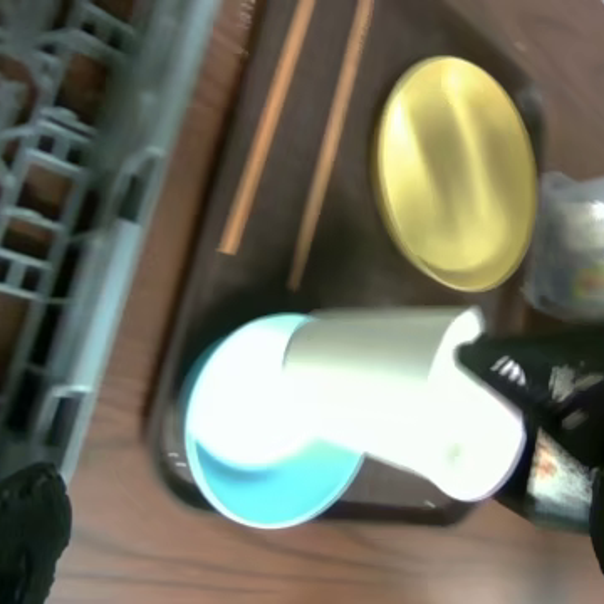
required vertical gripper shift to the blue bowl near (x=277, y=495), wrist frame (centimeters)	17.5 down
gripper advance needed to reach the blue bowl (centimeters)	17.2
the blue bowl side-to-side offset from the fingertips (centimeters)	2.8 left
